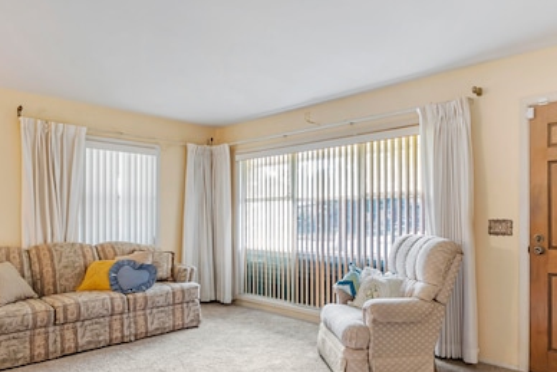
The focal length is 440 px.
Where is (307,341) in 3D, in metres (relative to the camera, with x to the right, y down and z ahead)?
(0.29, 1.54, 4.28)

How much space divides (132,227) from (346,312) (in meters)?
3.21

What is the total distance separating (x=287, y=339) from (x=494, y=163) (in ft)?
8.28

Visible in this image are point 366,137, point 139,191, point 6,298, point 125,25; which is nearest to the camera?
point 125,25

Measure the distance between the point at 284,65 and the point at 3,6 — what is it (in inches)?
81.0

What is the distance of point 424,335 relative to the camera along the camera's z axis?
3.19m

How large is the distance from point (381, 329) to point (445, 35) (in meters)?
2.20

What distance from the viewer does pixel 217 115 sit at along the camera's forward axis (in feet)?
19.1

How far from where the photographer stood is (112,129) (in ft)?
18.0

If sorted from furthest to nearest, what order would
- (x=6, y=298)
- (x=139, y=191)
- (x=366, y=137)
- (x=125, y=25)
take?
(x=139, y=191) > (x=366, y=137) > (x=6, y=298) > (x=125, y=25)

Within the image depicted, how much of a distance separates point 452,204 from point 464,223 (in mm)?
196

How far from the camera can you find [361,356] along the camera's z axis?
10.1 feet

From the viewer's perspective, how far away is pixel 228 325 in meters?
4.90

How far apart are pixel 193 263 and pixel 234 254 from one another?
58 centimetres

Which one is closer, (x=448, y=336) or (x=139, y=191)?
(x=448, y=336)

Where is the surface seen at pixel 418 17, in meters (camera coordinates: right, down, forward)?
(0.95, -1.12, 3.07)

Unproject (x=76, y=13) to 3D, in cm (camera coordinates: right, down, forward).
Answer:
(-133, -112, 308)

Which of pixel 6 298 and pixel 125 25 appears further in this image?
pixel 6 298

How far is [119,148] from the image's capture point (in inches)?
217

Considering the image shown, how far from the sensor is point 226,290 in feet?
19.6

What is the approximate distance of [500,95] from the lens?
12.2ft

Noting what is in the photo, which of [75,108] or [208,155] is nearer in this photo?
[75,108]

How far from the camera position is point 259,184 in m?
5.96
